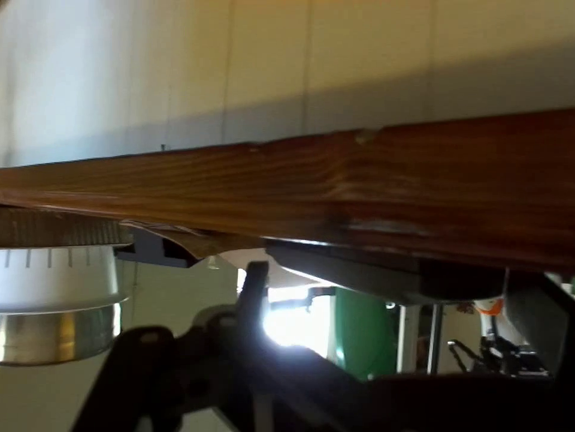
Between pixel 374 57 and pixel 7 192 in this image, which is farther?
pixel 7 192

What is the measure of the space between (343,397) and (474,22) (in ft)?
0.55

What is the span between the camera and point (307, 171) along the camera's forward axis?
0.15m

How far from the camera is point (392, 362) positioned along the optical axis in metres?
0.79

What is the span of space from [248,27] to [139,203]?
0.15 metres

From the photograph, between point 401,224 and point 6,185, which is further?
point 6,185

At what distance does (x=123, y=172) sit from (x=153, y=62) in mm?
185

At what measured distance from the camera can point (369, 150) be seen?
0.14m

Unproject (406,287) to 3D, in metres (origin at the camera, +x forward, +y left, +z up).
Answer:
(0.187, -0.051, -0.031)

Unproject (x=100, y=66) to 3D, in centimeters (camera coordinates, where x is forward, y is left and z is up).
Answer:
(49.5, 20.5, 16.5)

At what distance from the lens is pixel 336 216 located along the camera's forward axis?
5.83 inches

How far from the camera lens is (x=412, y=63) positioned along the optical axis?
204 mm

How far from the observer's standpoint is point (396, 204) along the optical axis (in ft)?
0.42

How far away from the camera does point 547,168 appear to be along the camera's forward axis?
3.93 inches

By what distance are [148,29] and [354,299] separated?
0.55 metres

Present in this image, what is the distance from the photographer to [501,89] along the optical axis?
0.17m

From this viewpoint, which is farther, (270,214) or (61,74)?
(61,74)

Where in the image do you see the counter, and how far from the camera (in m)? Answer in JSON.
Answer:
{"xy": [305, 191], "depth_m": 0.156}
